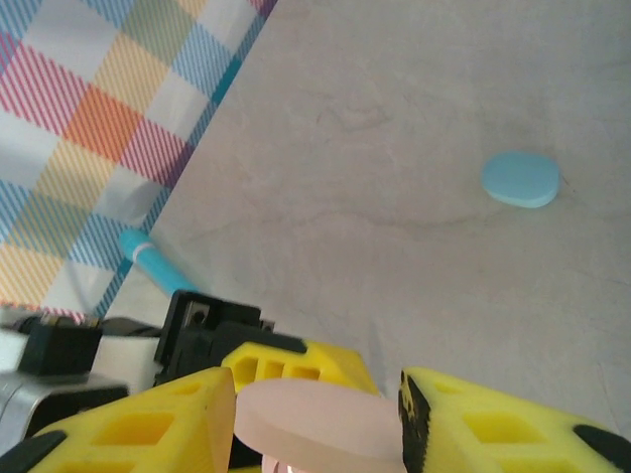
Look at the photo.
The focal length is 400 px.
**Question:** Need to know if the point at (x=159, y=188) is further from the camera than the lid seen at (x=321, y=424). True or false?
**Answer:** True

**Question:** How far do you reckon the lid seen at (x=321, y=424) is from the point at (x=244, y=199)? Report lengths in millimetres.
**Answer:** 464 mm

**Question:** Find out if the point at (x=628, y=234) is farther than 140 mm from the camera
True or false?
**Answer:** True

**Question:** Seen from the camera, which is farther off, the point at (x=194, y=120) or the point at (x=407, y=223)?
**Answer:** The point at (x=194, y=120)

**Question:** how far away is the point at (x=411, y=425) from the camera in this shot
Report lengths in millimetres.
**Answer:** 81 mm

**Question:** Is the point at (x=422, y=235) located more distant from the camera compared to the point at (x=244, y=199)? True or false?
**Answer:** False

